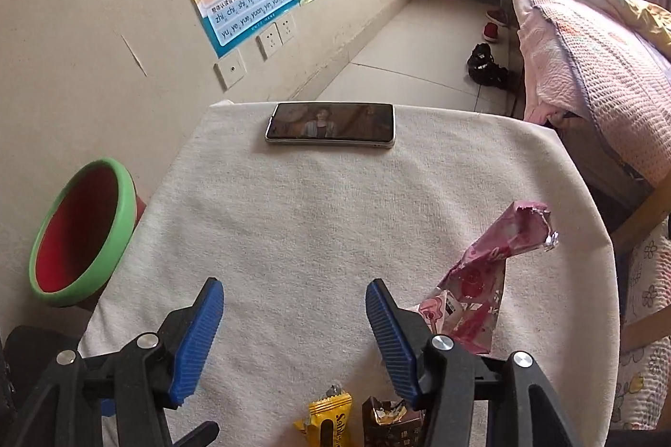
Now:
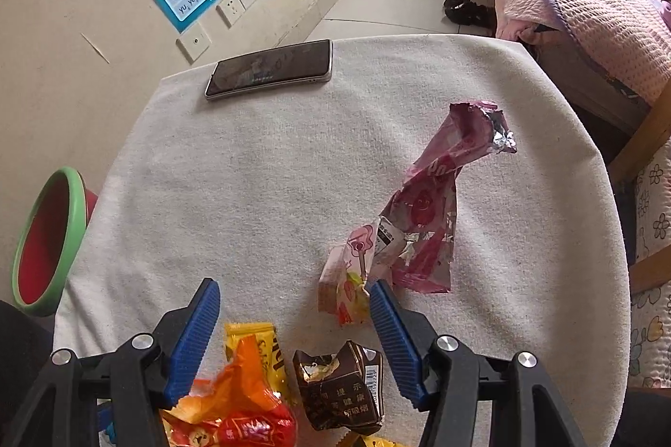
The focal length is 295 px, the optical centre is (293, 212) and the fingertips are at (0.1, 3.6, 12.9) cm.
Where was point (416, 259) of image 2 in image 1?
[464, 325]
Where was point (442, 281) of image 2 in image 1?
[483, 344]
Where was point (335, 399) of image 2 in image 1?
[398, 440]
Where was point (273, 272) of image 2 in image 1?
[337, 328]
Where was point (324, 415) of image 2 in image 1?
out of view
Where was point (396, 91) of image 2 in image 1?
[451, 169]
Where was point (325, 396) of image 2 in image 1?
[390, 436]
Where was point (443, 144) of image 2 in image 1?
[500, 233]
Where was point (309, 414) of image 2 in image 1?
out of view
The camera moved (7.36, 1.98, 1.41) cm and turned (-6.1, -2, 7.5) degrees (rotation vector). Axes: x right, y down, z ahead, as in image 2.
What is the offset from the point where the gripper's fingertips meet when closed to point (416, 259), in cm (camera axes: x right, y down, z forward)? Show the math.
Match in image 1: (464, 325)
Lens distortion: too large to triangulate
Estimated depth ~ 19.0 cm
Right of the camera ~ 8.5 cm
Down from the camera ~ 3.3 cm
From the fingertips = (right, down, depth) - fingertips = (8.5, 3.3, 19.0) - (0.1, 3.6, 12.9) = (8.4, -0.3, 6.1) cm
Is that point where the fingertips would close? no
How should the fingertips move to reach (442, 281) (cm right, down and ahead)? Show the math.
Match in image 1: (483, 344)
Lens distortion: too large to triangulate
Estimated depth ~ 17.0 cm
Right of the camera ~ 9.6 cm
Down from the camera ~ 4.4 cm
From the fingertips = (right, down, depth) - fingertips = (9.6, 4.4, 17.0) - (0.1, 3.6, 12.9) = (9.5, 0.8, 4.1) cm
Is that point where the fingertips would close? no
